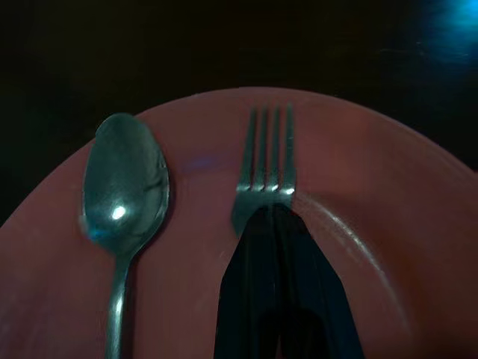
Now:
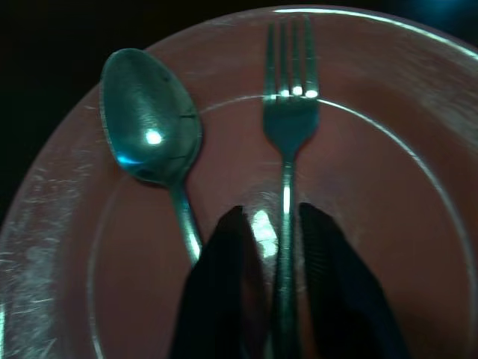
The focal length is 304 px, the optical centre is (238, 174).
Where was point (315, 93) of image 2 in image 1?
moved
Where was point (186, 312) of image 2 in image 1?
on the gripper
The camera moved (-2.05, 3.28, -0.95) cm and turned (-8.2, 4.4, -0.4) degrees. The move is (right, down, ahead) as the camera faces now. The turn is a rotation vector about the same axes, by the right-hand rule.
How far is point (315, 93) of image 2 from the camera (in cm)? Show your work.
In image 1: it moved, so can't triangulate
Depth by eye ~ 10.6 cm
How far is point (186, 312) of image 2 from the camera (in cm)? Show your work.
In image 1: it moves with the camera, so can't triangulate
Depth by eye ~ 6.4 cm
